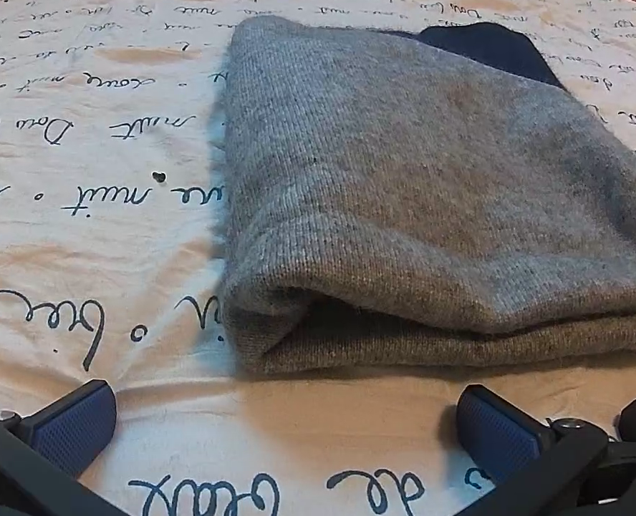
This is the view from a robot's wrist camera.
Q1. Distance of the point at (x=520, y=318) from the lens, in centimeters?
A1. 15.5 centimeters.

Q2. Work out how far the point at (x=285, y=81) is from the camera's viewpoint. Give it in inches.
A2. About 8.4 inches.

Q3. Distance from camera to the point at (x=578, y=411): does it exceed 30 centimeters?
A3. No

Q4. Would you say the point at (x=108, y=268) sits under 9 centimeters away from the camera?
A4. No

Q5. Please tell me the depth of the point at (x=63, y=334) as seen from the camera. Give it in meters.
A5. 0.152 meters or so.

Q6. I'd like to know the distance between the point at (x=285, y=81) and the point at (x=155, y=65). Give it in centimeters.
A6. Roughly 16.4 centimeters.

